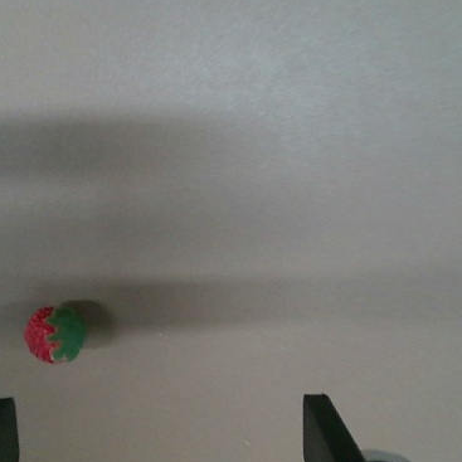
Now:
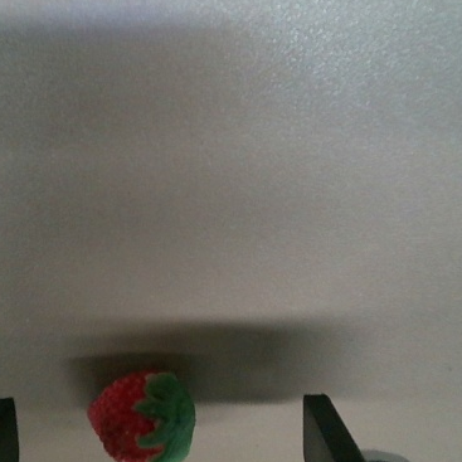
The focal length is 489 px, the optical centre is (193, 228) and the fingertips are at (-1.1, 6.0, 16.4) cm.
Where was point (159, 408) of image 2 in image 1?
[58, 321]
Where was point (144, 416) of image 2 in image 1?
[49, 325]
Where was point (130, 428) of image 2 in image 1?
[42, 334]
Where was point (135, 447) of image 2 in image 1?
[45, 345]
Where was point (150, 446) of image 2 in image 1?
[51, 342]
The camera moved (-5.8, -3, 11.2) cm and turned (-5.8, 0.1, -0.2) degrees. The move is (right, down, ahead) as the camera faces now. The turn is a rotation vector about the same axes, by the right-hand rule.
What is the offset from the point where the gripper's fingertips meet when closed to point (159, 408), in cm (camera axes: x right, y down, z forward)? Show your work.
Match in image 1: (58, 321)
Lens distortion: small
With the camera's turn undone = (58, 321) rotated by (5.8, -0.1, 0.2) degrees = (59, 270)
Shift in y = 270 - 408 = -138 px
Pixels from centre = 270 - 228 = 42 px
Depth = (focal length * move down - pixels from centre * move ahead) / shift = (489 * (-3) - 42 * 11.2) / (-138) = (-1467 - 470.4) / (-138) = -1937.4 / (-138) = 14.0 cm
Right of the camera = (x - centre x) * depth / focal length = (159 - 193) * 14.0 / 489 = -1.0 cm
Down from the camera = (y - centre y) * depth / focal length = (408 - 228) * 14.0 / 489 = 5.2 cm
From the fingertips = (right, down, depth) - fingertips = (-1.0, 5.2, 14.0) - (-1.1, 6.0, 16.4) = (0.1, -0.8, -2.4) cm
If I closed now, would that point be between the fingertips? maybe
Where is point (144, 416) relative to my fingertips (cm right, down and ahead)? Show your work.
Match in image 1: (49, 325)
Lens distortion: small
With the camera's turn undone = (49, 325) rotated by (5.8, -0.1, 0.2) degrees = (50, 274)
Shift in y = 274 - 416 = -142 px
Pixels from centre = 274 - 228 = 46 px
Depth = (focal length * move down - pixels from centre * move ahead) / shift = (489 * (-3) - 46 * 11.2) / (-142) = (-1467 - 515.2) / (-142) = -1982.2 / (-142) = 14.0 cm
Right of the camera = (x - centre x) * depth / focal length = (144 - 193) * 14.0 / 489 = -1.4 cm
Down from the camera = (y - centre y) * depth / focal length = (416 - 228) * 14.0 / 489 = 5.4 cm
From the fingertips = (right, down, depth) - fingertips = (-1.4, 5.4, 14.0) - (-1.1, 6.0, 16.4) = (-0.3, -0.6, -2.4) cm
If I closed now, would that point be between the fingertips? yes
